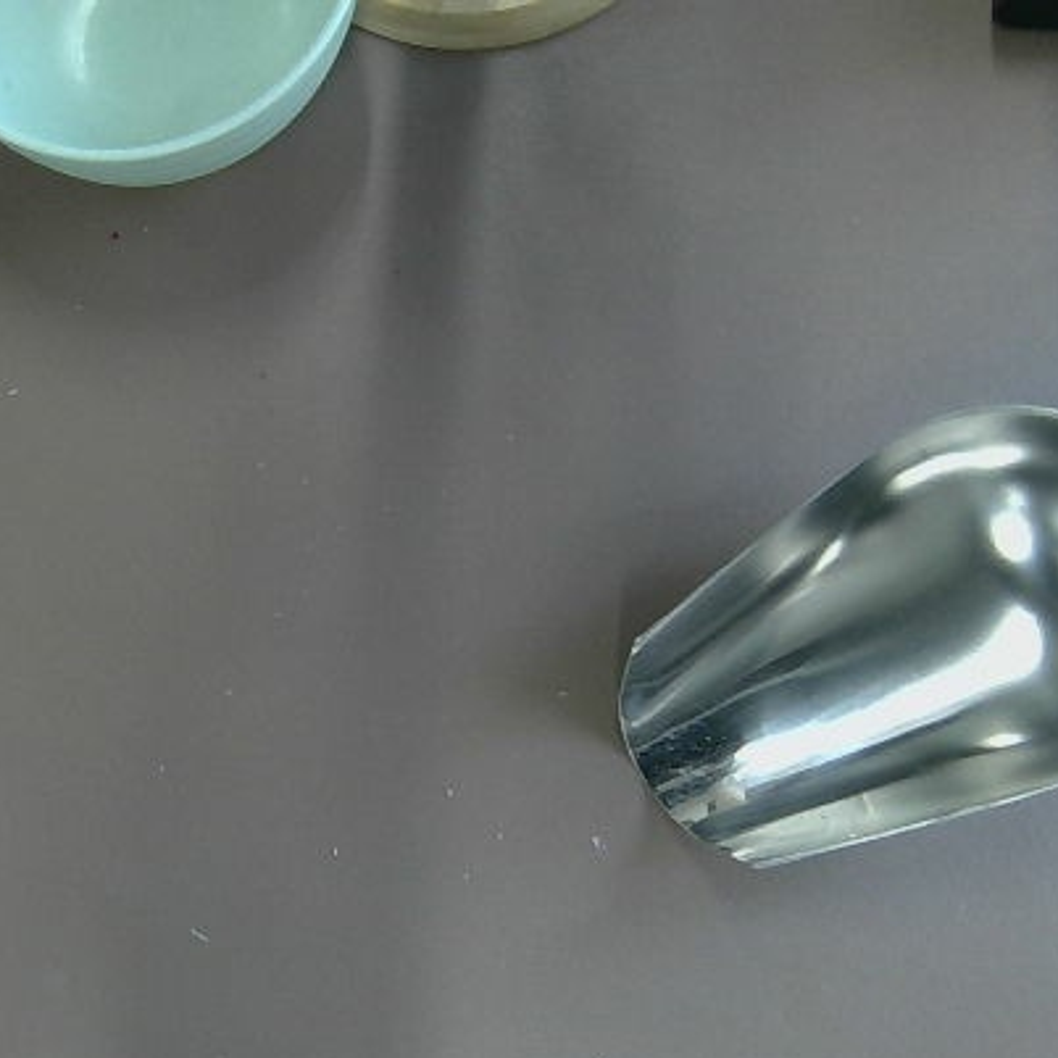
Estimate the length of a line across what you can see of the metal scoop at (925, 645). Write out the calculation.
True span: about 9.5 cm
Edge pixels: (874, 460), (971, 810)
Apparent span = sqrt((971 - 874)^2 + (810 - 460)^2) = 363 px
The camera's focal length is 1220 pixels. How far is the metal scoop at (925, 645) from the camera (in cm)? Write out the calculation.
Distance = focal length * true span / apparent span = 1220 * 9.5 / 363 = 31.9 cm
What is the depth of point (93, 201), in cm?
37.9
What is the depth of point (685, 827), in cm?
34.5
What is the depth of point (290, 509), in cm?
36.5
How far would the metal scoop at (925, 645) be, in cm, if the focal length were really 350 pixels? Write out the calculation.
Distance = focal length * true span / apparent span = 350 * 9.5 / 363 = 9.2 cm
